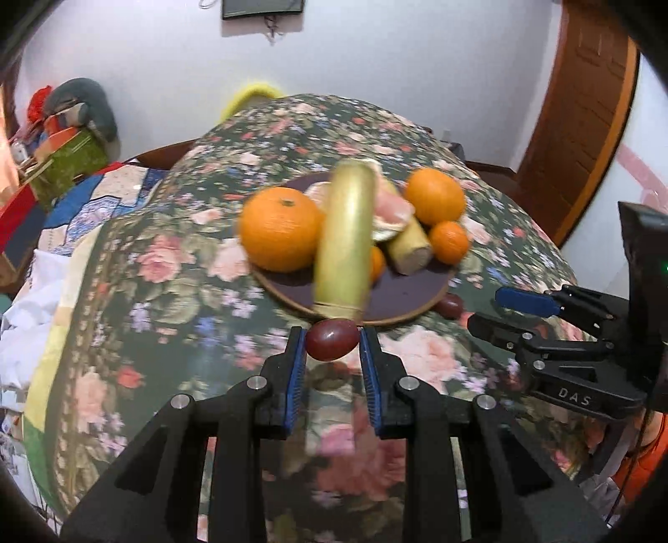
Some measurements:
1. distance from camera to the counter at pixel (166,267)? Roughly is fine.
19 centimetres
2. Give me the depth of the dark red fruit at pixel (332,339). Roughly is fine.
11 centimetres
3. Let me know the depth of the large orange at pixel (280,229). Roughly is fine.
16 centimetres
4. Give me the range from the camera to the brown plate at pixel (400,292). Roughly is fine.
20 centimetres
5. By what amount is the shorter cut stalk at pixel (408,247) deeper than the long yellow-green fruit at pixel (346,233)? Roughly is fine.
4 centimetres
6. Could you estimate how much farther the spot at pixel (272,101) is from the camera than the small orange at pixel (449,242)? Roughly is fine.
35 centimetres
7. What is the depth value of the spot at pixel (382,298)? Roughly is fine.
20 centimetres
